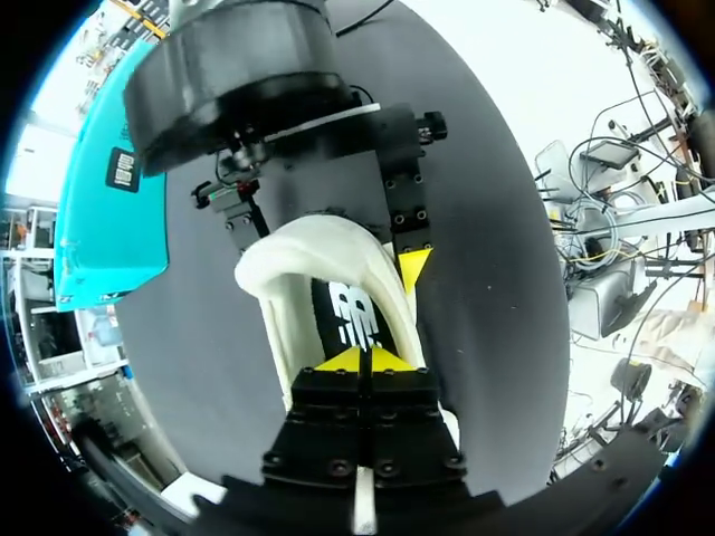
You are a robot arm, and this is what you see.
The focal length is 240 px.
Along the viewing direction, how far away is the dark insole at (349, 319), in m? 0.150 metres
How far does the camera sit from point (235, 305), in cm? 20.3 centimetres
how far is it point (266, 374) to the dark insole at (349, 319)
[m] 0.124 metres
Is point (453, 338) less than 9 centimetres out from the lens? no
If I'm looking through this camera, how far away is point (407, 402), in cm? 7.6 centimetres
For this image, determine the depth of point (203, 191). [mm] 111 millimetres
